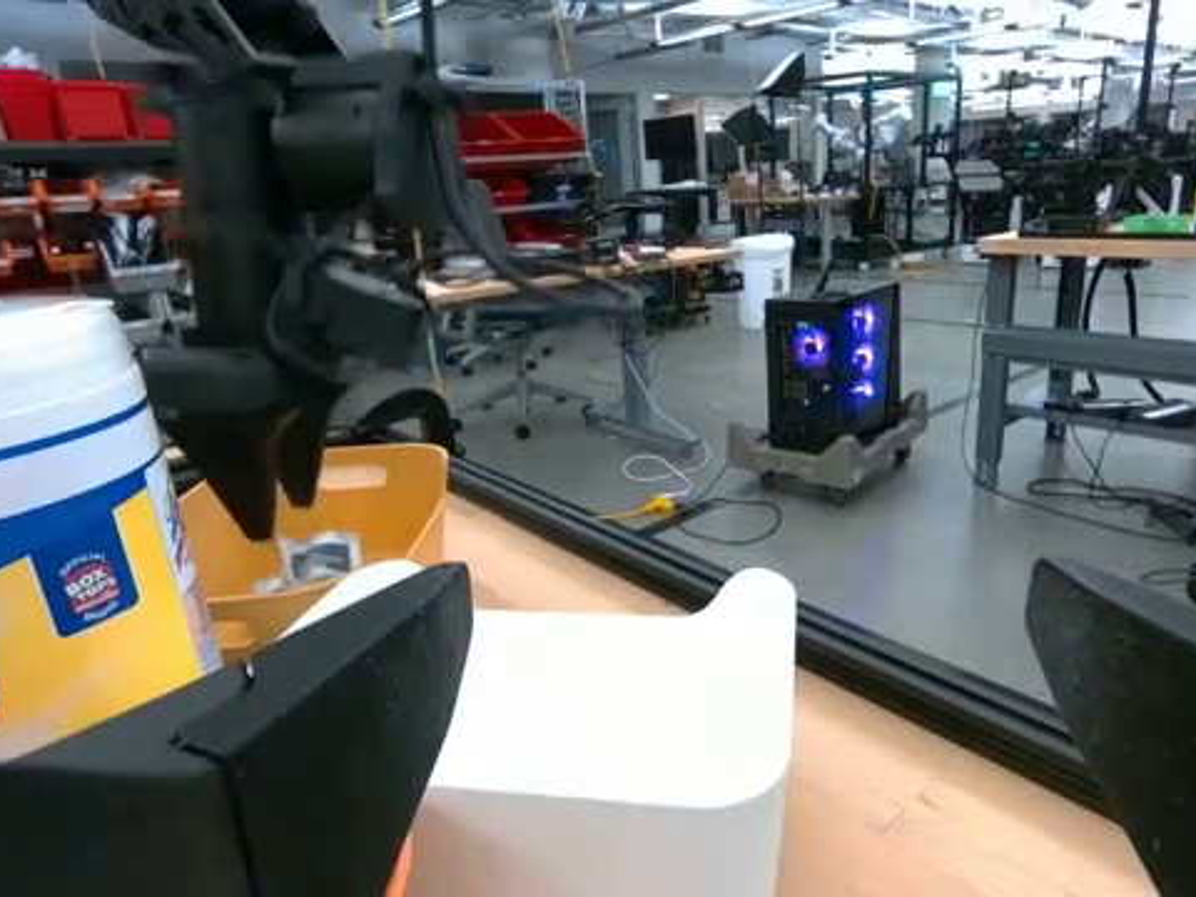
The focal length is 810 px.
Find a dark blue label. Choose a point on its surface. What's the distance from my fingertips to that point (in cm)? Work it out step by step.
Where the fingertips would meet: at (745, 589), depth: about 10.9 cm
Dark blue label: at (80, 564), depth: about 16.6 cm
Forward = object depth - fingertip depth = 16.6 - 10.9 = 5.7 cm
Right of the fingertips: about -13.2 cm
Down from the fingertips: about 0.5 cm
Total distance = sqrt(forward^2 + right^2 + down^2) = sqrt(5.7^2 + (-13.2)^2 + 0.5^2) = 14.4 cm
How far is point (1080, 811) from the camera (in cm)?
31.7
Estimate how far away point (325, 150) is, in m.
0.33
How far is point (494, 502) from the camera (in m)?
0.67
